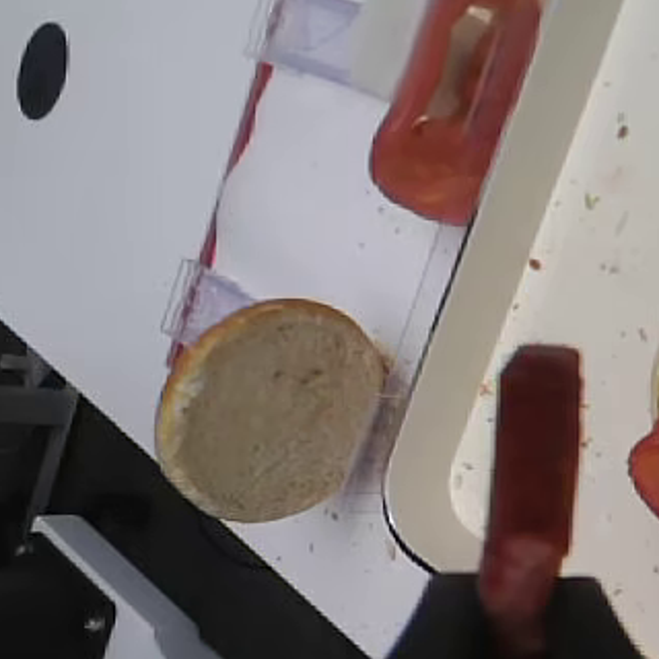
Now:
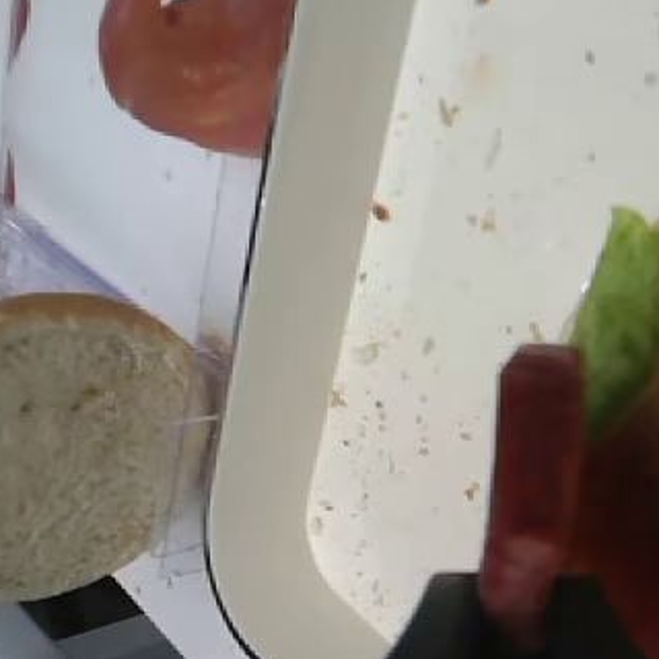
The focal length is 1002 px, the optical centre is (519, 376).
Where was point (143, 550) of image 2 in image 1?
[318, 500]
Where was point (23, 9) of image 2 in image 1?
[248, 131]
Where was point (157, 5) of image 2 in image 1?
[412, 124]
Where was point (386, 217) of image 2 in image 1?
[538, 267]
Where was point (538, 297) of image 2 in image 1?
[645, 311]
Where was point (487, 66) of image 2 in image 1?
[621, 174]
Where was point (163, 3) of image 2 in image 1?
[415, 123]
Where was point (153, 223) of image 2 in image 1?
[342, 278]
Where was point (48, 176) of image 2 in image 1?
[249, 247]
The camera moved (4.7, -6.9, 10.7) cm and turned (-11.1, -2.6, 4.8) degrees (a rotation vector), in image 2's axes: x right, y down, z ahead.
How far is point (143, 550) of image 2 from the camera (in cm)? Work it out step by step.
In image 1: (318, 500)
Lens distortion: small
With the camera's turn undone = (318, 500) rotated by (11.1, 2.6, -4.8) degrees = (369, 319)
Parallax in y = 319 − 550 = -231 px
Pixels from centre = 319 − 376 = -57 px
Depth = (focal length × move down − pixels from centre × move ahead) / parallax = (1002 × (-6.9) − (-57) × 10.7) / (-231) = (-6913.8 − (-609.9)) / (-231) = -6303.9 / (-231) = 27.3 cm
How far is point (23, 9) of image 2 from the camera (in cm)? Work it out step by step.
In image 1: (248, 131)
Lens distortion: small
With the camera's turn undone = (248, 131) rotated by (11.1, 2.6, -4.8) degrees = (251, -59)
Parallax in x = 251 − 23 = 228 px
Pixels from centre = 251 − 519 = -268 px
Depth = (focal length × move right − pixels from centre × move ahead) / parallax = (1002 × 4.7 − (-268) × 10.7) / 228 = (4709.4 − (-2867.6)) / 228 = 7577 / 228 = 33.2 cm
